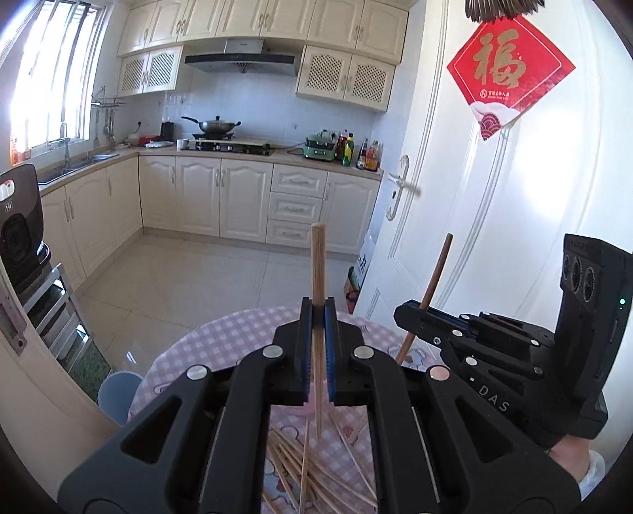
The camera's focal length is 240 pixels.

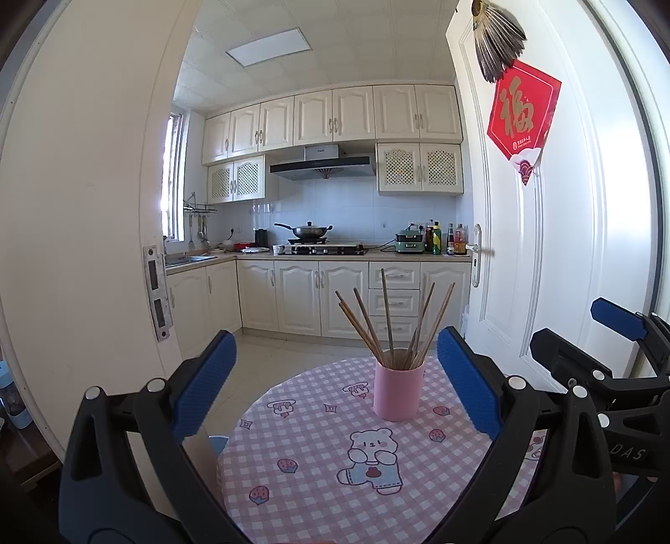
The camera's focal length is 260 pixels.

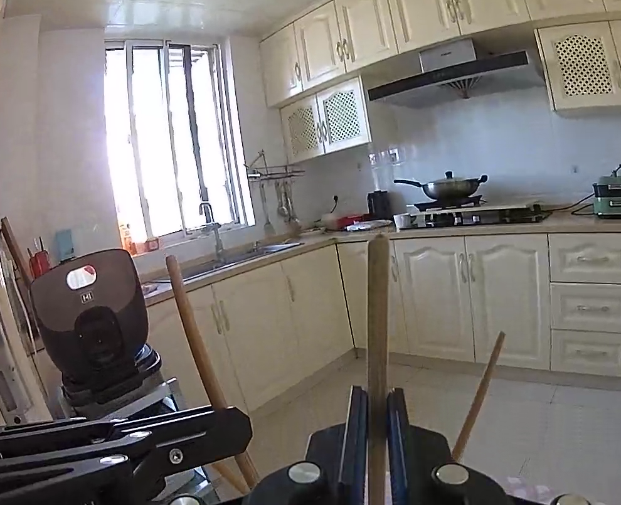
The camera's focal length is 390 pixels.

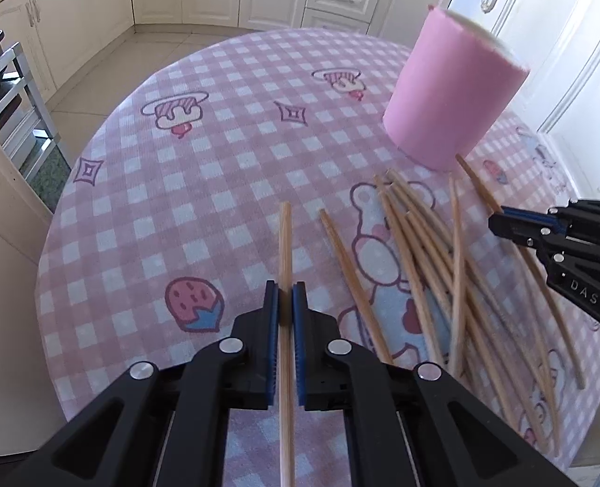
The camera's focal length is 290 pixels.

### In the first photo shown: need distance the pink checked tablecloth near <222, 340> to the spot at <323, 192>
1.54 m.

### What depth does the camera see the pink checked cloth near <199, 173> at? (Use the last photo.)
0.16 m.

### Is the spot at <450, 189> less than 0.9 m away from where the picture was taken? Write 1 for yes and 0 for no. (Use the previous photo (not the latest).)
0

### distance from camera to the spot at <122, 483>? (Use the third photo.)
0.07 m.

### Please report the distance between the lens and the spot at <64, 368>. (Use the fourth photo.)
0.10 m.

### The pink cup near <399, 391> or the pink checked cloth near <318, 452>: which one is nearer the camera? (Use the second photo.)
The pink checked cloth.

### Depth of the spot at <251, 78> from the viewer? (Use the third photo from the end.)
1.74 m.

